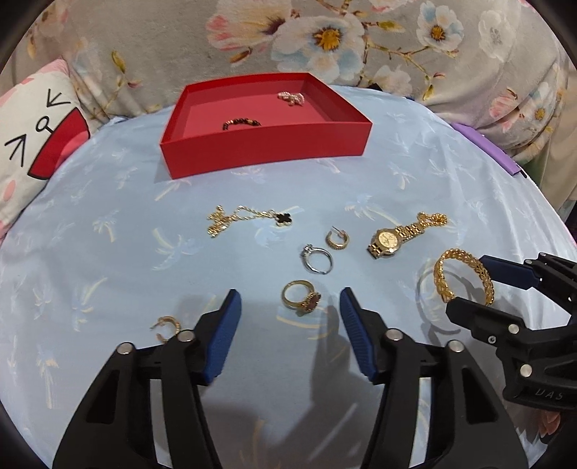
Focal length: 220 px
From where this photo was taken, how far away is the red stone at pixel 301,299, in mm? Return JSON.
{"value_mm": 136}
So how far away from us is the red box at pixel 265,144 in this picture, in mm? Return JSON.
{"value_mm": 222}
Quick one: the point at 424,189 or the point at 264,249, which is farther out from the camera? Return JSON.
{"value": "point at 424,189"}
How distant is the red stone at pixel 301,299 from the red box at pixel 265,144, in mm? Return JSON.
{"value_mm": 165}
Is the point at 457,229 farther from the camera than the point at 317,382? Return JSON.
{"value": true}
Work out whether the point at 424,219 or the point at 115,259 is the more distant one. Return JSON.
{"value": "point at 424,219"}
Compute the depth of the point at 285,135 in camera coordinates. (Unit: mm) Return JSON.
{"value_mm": 219}
